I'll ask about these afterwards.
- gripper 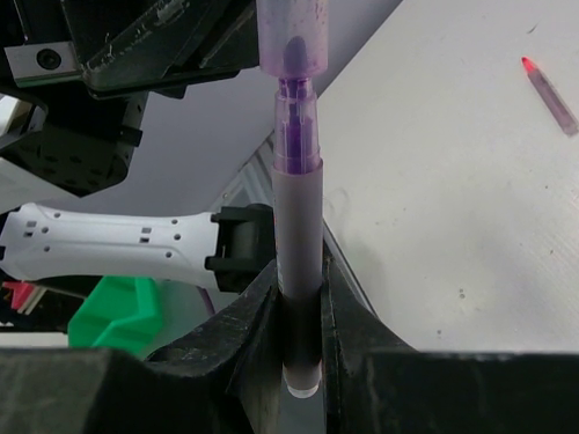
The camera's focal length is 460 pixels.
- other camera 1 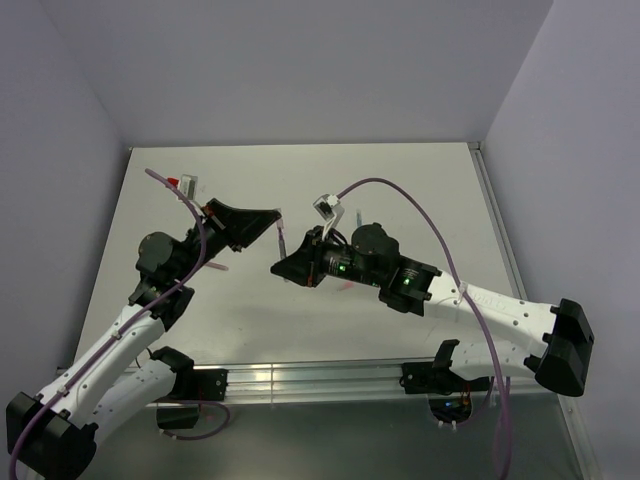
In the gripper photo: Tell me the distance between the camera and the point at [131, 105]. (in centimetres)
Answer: That's 26.3 centimetres.
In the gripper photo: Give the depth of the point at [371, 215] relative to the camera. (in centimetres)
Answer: Close to 52.2 centimetres.
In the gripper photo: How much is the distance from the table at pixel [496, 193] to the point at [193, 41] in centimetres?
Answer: Approximately 37.6 centimetres.
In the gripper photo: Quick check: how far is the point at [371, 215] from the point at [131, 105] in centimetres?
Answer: I'd say 32.3 centimetres.
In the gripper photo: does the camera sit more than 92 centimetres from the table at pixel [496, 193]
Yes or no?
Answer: no
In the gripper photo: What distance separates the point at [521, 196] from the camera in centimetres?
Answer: It's about 39.6 centimetres away.
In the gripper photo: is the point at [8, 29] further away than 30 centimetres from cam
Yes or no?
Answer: no
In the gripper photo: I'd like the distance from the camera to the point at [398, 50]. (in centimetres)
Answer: It's roughly 59.2 centimetres from the lens.
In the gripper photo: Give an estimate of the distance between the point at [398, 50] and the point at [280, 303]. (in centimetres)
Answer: About 55.1 centimetres.
